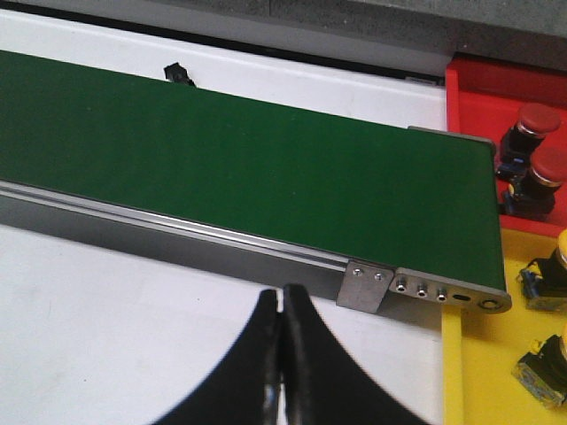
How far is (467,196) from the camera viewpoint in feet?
1.144

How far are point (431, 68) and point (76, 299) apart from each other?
1.518ft

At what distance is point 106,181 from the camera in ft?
1.118

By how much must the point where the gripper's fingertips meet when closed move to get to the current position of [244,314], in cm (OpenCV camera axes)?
(-3.3, 5.9, 23.6)

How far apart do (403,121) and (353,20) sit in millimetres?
127

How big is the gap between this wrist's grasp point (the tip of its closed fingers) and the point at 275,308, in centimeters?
1.9

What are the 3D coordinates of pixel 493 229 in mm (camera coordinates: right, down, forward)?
(160, 21, 330)

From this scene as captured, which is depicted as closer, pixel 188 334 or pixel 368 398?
pixel 368 398

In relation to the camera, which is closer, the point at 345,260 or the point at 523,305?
the point at 345,260

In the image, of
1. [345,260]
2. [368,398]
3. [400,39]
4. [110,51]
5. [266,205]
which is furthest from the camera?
[110,51]

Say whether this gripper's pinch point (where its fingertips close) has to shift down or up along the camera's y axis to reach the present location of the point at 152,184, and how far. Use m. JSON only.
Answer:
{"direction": "up", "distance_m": 0.046}

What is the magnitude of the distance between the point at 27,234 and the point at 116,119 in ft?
0.424

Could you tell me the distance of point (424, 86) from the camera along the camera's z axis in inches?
21.42

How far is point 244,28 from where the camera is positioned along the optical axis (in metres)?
0.552

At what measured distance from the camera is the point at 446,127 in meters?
0.501

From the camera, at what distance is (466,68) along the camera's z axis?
0.517 meters

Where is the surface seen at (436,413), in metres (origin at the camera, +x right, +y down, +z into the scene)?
(0.110, 0.150, 0.312)

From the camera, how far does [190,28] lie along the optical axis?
1.874 feet

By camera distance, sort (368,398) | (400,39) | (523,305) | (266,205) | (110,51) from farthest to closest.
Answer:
(110,51), (400,39), (523,305), (266,205), (368,398)

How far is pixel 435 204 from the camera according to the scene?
34.2 cm

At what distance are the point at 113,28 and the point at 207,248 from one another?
1.329ft

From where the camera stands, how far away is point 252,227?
1.053 ft

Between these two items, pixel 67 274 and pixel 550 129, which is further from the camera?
pixel 550 129

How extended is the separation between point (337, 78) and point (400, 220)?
0.275m

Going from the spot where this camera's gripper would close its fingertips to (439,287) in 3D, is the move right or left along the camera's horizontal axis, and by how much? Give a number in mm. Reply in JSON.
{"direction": "right", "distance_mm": 106}

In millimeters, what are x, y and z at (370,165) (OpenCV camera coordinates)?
(75, -31, 365)

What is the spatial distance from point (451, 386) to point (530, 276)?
0.121m
